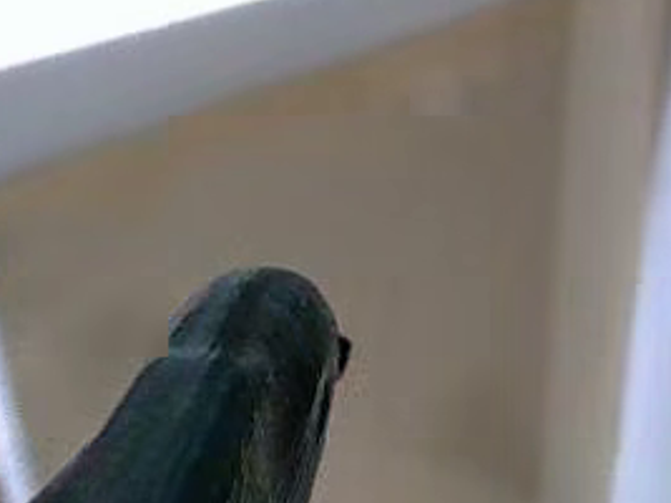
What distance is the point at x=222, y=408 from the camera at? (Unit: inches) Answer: Approx. 2.9in.
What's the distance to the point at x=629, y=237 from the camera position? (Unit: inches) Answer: Approx. 29.8in.
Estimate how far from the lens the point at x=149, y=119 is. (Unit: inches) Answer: Approx. 14.6in.
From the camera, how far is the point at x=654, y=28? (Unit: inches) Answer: Approx. 27.0in.
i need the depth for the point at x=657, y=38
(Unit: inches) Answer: Approx. 27.2in.
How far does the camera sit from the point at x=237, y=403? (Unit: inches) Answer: Approx. 3.0in.
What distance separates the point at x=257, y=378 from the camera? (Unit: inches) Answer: Approx. 3.1in.
